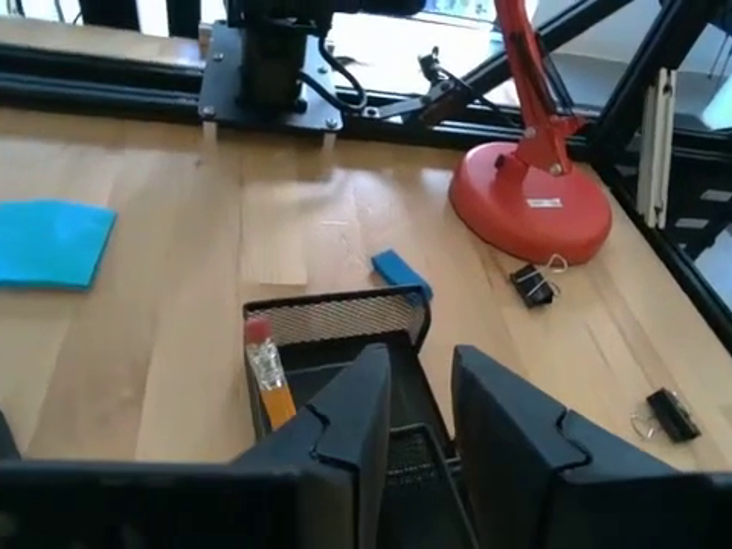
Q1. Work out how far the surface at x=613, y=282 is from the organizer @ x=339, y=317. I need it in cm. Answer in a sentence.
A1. The direct distance between the surface at x=613, y=282 and the organizer @ x=339, y=317 works out to 25.4 cm.

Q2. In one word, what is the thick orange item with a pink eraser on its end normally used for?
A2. Writing

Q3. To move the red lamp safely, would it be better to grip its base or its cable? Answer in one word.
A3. Base

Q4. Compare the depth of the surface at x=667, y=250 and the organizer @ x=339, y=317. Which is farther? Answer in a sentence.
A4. Of the surface at x=667, y=250 and the organizer @ x=339, y=317, the camera is farther from the surface at x=667, y=250.

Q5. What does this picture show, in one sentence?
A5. A dark gripper points at a wooden tabletop holding a black mesh tray with a thick pencil in it, a blue cloth, binder clips, a small blue item and a red lamp base.

